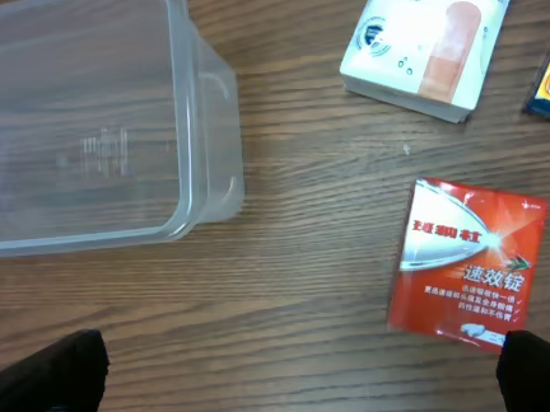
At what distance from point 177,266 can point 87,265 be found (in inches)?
3.06

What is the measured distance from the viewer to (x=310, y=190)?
27.8cm

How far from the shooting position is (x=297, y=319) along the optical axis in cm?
27.8

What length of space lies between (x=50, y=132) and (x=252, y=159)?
17.4cm

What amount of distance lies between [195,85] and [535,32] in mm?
205

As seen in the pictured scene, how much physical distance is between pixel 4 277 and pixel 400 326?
1.036 feet

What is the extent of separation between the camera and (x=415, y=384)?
0.837ft

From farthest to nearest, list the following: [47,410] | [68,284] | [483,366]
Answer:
[68,284] > [483,366] > [47,410]

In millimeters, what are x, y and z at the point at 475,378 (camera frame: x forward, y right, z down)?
(245, 122, 105)

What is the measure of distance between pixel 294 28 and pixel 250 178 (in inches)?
4.27

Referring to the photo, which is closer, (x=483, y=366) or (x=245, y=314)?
(x=483, y=366)

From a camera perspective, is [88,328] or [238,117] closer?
[238,117]

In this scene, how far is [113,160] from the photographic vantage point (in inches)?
12.65

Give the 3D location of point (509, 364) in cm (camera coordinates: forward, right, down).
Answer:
(8.7, 5.1, 3.5)

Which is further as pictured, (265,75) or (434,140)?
(265,75)

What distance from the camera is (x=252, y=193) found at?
0.949 feet

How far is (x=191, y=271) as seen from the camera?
0.30 meters

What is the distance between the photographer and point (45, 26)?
0.24 metres

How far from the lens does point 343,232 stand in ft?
0.89

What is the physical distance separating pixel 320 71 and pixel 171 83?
0.11 m

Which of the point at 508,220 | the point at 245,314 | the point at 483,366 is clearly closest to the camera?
the point at 508,220

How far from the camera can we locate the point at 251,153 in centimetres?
29.0

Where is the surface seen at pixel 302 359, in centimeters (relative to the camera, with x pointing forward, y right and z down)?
(27.7, 1.9, 10.3)
